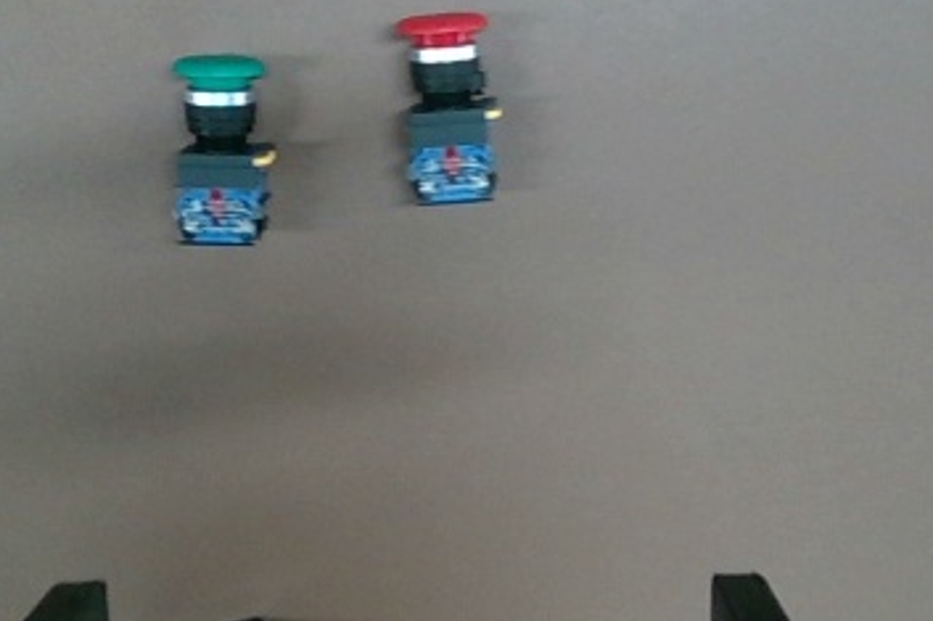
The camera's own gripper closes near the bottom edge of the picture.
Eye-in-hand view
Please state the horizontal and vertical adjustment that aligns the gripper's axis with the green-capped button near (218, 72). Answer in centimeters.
It's 9.3 cm left and 9.1 cm up in the gripper's frame.

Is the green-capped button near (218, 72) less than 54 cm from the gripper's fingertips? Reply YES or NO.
YES

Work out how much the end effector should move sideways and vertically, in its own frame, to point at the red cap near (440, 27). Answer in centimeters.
To line the gripper up with the red cap near (440, 27) in its own frame, it should move 0.2 cm left and 10.9 cm up.

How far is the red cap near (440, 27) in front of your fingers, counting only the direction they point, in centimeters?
Roughly 26.3 cm ahead of the tips.

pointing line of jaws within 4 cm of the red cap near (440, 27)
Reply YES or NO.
NO

